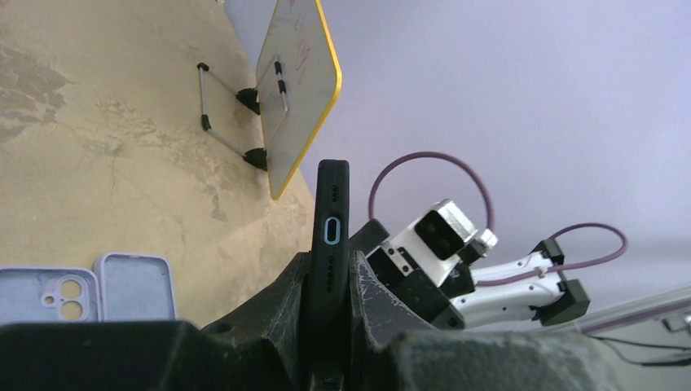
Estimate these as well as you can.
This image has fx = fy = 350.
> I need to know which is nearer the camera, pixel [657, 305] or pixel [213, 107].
Pixel [213, 107].
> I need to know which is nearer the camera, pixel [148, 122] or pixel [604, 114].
Pixel [148, 122].
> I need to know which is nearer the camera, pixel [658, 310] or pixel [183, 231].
Pixel [183, 231].
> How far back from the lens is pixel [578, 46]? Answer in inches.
26.9 inches.
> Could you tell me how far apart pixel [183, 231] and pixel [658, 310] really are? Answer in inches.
35.9 inches.
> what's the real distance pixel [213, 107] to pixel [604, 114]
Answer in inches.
29.5 inches.
